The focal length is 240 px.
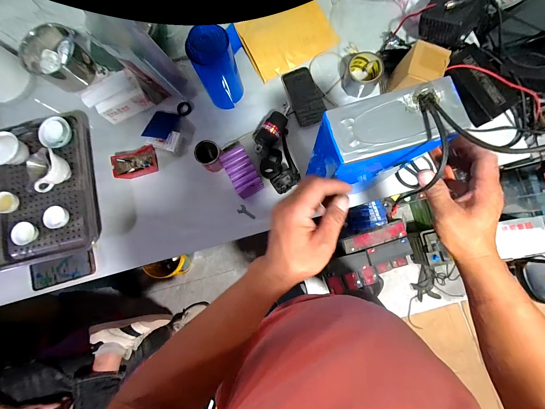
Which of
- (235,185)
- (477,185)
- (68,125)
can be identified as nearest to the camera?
(477,185)

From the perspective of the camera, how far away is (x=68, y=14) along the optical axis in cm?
69.6

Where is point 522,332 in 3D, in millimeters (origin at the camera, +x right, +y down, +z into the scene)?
(277, 141, 268)

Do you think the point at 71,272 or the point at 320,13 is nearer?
the point at 71,272

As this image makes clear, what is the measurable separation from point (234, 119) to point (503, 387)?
29.63 inches

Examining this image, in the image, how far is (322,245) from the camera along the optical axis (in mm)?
267

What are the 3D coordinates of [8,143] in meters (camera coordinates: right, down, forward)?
(-0.671, -0.155, 0.614)

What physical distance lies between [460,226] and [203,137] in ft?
2.050

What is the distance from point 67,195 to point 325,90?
0.756 m

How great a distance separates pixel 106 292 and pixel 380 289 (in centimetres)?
141.6

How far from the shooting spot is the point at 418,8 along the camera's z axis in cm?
65.0

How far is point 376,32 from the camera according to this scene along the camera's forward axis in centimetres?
68.7

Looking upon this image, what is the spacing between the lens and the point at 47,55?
672mm

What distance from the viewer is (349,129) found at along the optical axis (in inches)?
11.19

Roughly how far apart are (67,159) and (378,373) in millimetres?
823

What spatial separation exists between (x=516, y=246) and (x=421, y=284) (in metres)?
0.470

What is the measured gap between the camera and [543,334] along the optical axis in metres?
0.261

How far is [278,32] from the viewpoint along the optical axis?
679 mm

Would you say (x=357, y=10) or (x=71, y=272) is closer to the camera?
(x=71, y=272)

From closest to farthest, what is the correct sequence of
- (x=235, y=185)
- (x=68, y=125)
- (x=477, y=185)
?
(x=477, y=185) < (x=235, y=185) < (x=68, y=125)

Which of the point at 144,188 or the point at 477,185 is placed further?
the point at 144,188

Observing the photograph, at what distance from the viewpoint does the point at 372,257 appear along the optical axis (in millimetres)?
997

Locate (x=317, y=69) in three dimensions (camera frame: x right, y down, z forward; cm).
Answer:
(12.6, -37.7, 67.5)
